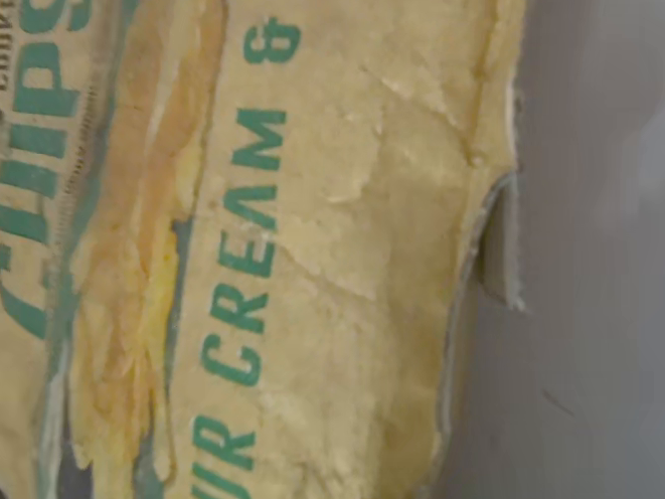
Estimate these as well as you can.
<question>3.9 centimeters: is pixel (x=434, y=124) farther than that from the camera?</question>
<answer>yes</answer>
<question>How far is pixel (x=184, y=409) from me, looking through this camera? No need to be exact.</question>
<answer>It's 12 centimeters away.</answer>
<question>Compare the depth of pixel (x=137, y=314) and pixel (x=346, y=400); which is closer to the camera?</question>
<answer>Looks like pixel (x=346, y=400).</answer>
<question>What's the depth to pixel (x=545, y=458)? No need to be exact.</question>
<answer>It's about 10 centimeters away.</answer>
